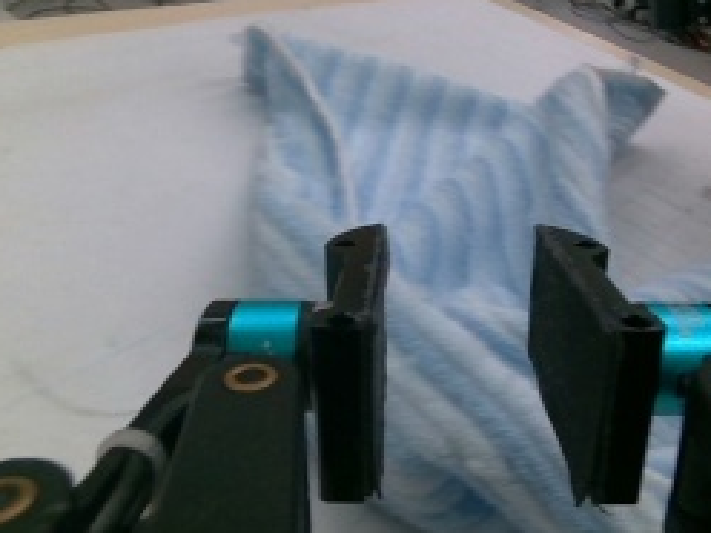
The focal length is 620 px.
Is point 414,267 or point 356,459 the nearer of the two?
point 356,459

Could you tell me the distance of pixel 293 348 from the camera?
81 millimetres

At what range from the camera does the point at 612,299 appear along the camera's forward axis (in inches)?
3.07

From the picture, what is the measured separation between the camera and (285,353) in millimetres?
82

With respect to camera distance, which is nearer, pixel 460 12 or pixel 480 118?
pixel 480 118

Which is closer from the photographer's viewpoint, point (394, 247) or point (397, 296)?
point (397, 296)

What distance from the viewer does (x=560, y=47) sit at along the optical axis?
0.47m

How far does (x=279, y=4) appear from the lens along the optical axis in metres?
0.43

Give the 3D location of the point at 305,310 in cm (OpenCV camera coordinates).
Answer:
(-0.7, 0.6, 8.5)

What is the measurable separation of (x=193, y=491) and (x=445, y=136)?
26.1 cm

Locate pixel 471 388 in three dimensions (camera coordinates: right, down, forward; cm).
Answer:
(2.7, 2.8, 14.5)

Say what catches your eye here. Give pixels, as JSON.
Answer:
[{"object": "towel", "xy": [465, 322]}]

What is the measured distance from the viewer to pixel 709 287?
0.797 feet

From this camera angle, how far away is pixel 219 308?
87mm

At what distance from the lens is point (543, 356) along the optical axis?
0.320 ft

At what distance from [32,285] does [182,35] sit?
0.21m

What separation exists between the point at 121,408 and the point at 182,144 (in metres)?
0.14
